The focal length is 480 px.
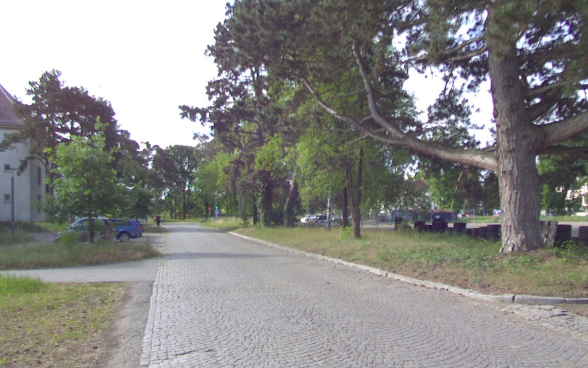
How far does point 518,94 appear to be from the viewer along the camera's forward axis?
39.1 ft

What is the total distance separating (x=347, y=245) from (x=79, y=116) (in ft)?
159

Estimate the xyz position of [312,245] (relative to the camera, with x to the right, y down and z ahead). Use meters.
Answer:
(0.80, 2.53, 20.34)

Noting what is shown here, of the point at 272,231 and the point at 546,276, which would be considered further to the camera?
the point at 272,231

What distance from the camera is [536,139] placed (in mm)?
11753

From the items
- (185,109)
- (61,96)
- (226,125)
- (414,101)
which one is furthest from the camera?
(61,96)

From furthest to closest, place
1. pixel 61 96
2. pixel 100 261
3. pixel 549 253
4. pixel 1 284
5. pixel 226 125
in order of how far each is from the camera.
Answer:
pixel 61 96, pixel 226 125, pixel 100 261, pixel 549 253, pixel 1 284

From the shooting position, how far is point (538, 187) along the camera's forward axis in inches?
470

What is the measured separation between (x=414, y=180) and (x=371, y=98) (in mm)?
10649

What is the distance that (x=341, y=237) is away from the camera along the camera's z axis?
23.1 m

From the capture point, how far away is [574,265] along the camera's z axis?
9.50 m

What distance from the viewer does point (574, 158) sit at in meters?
16.0

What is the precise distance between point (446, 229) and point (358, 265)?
9.98 m

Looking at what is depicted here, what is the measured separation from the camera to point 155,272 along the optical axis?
518 inches

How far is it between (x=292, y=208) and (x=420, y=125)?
2387cm

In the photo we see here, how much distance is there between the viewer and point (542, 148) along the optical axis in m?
12.1

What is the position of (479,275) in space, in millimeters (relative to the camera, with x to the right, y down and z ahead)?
(3530, 1686, 8991)

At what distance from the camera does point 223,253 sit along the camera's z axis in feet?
62.4

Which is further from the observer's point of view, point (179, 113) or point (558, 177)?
point (179, 113)

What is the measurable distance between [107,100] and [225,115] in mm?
27281

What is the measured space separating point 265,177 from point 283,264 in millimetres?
26387

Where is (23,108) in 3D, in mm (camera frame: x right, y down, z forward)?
(-28785, -7744, 53292)

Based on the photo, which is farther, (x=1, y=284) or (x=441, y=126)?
(x=441, y=126)
